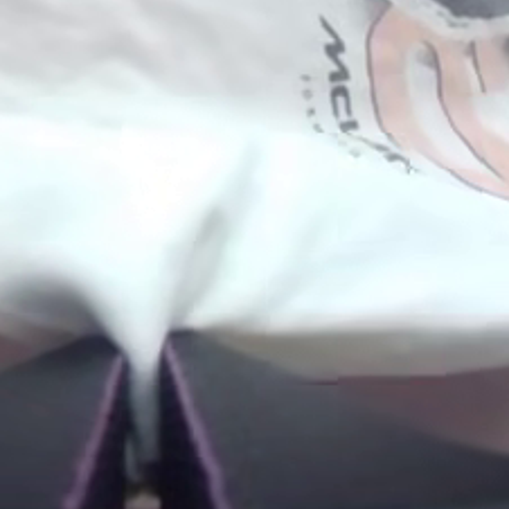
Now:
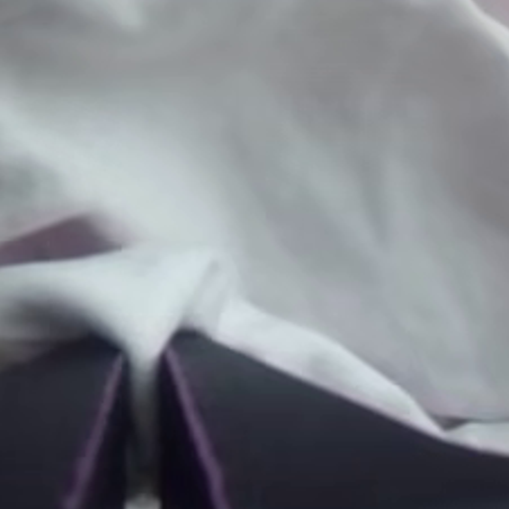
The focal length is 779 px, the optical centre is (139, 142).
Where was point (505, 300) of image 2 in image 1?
out of view
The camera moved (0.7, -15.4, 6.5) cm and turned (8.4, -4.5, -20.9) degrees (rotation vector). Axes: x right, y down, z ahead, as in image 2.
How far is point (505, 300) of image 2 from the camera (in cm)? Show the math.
In image 1: out of view, so can't triangulate
Depth ≈ 15.9 cm
